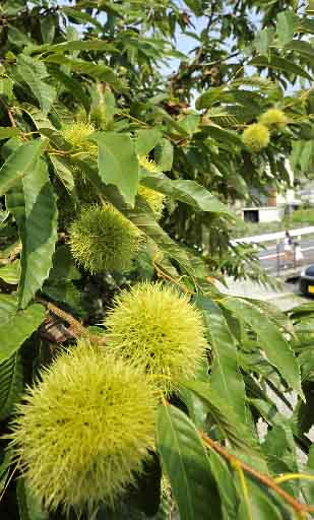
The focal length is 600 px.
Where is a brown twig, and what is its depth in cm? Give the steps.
Location: (73, 323)
Edges: (37, 299), (103, 343)
Span in the image = √((103 − 37)² + (343 − 299)²) = 79 px
Real span ≈ 4.9 cm
Distance = focal length × real span / span in the image = 600 × 4.9 / 79 = 37.2 cm
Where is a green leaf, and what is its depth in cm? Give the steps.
Location: (37, 232)
Edges: (23, 308), (43, 160)
Span in the image = √((43 − 23)² + (308 − 160)²) = 149 px
Real span ≈ 9.1 cm
Distance = focal length × real span / span in the image = 600 × 9.1 / 149 = 36.6 cm
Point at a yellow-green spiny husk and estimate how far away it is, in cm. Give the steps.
Location: (85, 430)
Edges: (53, 509), (112, 356)
Span in the image = √((112 − 53)² + (509 − 356)²) = 164 px
Real span ≈ 8.7 cm
Distance = focal length × real span / span in the image = 600 × 8.7 / 164 = 31.8 cm
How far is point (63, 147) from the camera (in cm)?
39.9
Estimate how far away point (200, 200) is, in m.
0.40
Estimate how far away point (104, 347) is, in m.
0.37
